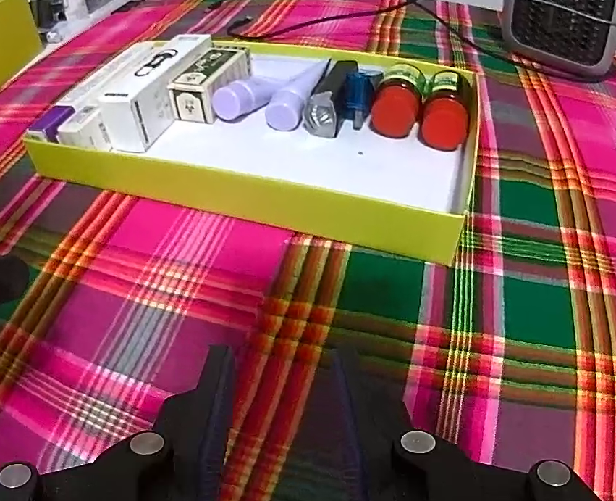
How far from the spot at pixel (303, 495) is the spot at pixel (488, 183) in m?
0.197

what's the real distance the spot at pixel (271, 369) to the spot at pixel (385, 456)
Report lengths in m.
0.105

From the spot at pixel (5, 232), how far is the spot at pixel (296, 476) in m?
0.234

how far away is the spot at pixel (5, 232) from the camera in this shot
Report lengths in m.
0.243

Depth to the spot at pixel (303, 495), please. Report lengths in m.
0.144

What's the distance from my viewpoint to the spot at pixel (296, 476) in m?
0.148

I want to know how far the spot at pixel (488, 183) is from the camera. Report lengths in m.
0.248

